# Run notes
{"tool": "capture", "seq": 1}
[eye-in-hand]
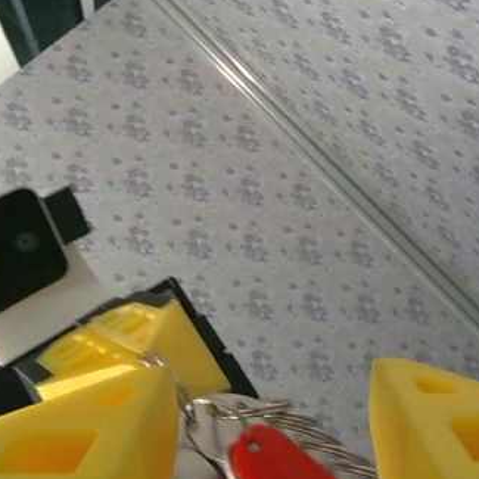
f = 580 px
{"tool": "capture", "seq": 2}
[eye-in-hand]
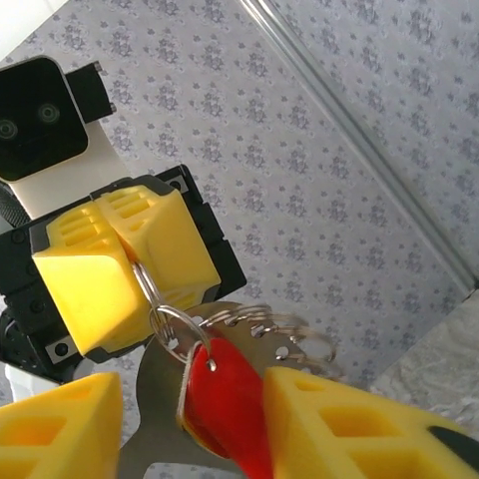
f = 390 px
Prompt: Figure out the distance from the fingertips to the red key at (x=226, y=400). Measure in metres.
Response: About 0.009 m

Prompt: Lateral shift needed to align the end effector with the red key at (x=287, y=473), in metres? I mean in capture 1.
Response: 0.004 m right

